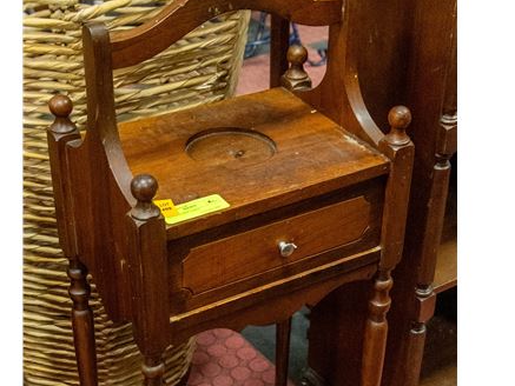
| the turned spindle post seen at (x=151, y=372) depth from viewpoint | 1.7 m |
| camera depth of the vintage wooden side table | 1.7 m |
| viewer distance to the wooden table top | 1.7 m |
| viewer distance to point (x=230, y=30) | 1.9 m |
